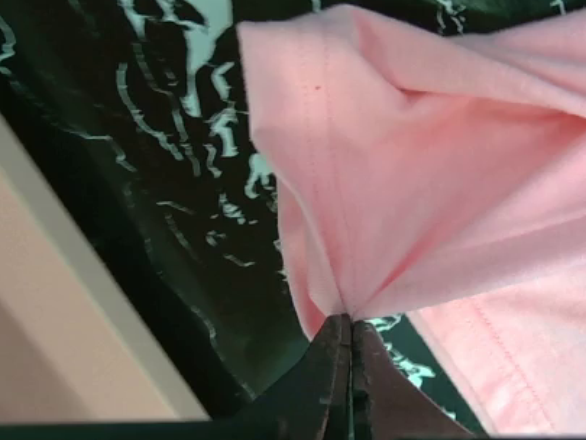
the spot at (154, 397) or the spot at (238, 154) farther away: the spot at (154, 397)
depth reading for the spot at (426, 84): 6.6 inches
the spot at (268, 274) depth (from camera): 9.6 inches
